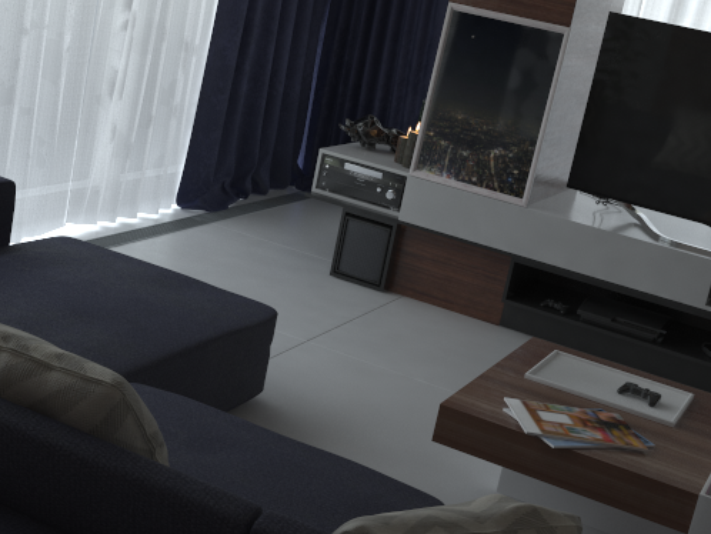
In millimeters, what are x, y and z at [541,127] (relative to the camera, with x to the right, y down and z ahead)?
(712, -534, 4857)

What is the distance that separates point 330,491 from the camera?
2558mm

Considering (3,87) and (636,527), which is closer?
(636,527)

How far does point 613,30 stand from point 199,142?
202 centimetres

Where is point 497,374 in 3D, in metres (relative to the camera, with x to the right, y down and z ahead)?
(0.38, 0.29, 3.40)

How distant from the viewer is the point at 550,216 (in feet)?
16.0

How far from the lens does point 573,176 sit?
16.5 ft

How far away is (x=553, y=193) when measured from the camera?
528 cm

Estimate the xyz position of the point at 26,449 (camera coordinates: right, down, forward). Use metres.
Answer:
(-0.49, 0.27, 1.88)

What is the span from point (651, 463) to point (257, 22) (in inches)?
142

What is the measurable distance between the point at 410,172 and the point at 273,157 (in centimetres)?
172

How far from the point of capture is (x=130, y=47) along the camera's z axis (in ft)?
16.8

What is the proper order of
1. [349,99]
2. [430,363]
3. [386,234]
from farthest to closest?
[349,99] → [386,234] → [430,363]

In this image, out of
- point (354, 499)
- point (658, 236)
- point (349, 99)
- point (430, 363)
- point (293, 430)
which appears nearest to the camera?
point (354, 499)

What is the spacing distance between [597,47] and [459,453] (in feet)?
7.31

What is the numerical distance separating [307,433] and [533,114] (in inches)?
71.8

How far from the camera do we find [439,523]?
182 cm

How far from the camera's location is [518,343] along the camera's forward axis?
4.92 m

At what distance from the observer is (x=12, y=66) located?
14.7ft

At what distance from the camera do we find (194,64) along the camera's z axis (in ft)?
18.8

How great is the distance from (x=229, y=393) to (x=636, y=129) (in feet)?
7.09

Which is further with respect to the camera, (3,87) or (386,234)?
(386,234)
